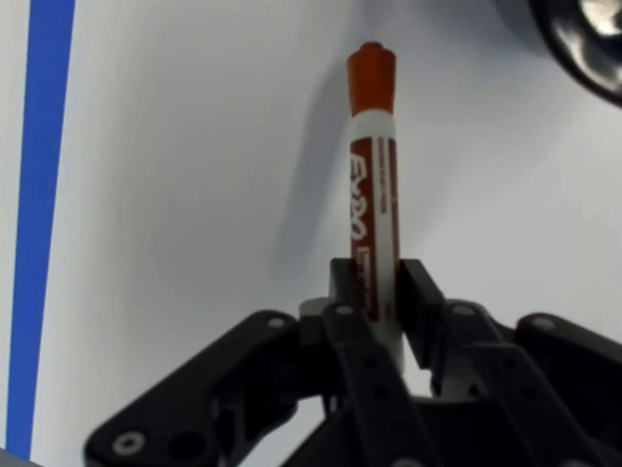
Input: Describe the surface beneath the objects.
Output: The surface is plain and whitish, with a blue stripe along the left side.
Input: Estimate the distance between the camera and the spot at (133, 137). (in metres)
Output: about 0.245 m
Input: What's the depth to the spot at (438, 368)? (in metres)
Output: about 0.130 m
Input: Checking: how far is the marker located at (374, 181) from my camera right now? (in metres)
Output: about 0.167 m
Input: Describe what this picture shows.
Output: A black robotic gripper has its jaws around the lower end of an Expo marker with an orange-red cap, above a pale surface with a blue stripe on the left and a shiny dark round object partly visible at the top right.
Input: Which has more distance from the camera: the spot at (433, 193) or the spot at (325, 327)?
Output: the spot at (433, 193)
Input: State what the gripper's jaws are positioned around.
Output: The gripper's jaws are on either side of an Expo marker.
